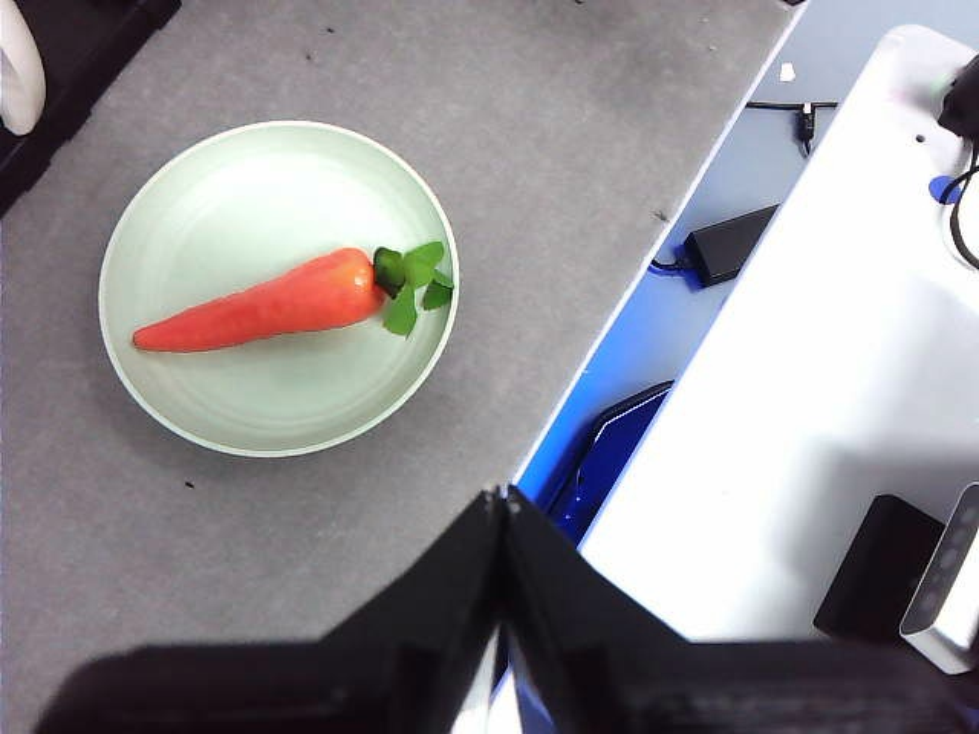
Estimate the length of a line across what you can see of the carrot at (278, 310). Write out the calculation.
Physical span ~ 12.6 cm
Edges: (167, 351), (374, 276)
Apparent span = sqrt((374 - 167)**2 + (351 - 276)**2) = 220 px
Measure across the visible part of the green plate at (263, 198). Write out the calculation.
Physical span ~ 20.0 cm
Edges: (246, 128), (310, 450)
Apparent span = sqrt((310 - 246)**2 + (450 - 128)**2) = 328 px
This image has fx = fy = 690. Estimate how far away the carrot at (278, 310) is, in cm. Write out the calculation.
Distance from the camera = focal length * physical span / apparent span = 690 * 12.6 / 220 = 39.5 cm
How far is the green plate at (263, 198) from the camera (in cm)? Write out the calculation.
Distance from the camera = focal length * physical span / apparent span = 690 * 20.0 / 328 = 42.1 cm
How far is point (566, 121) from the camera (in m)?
0.448
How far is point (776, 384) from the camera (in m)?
0.404
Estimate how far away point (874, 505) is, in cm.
38.9
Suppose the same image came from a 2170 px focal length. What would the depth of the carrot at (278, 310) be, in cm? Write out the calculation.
Distance from the camera = focal length * physical span / apparent span = 2170 * 12.6 / 220 = 124.3 cm
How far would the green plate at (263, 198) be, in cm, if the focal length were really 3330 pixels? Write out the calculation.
Distance from the camera = focal length * physical span / apparent span = 3330 * 20.0 / 328 = 203.0 cm
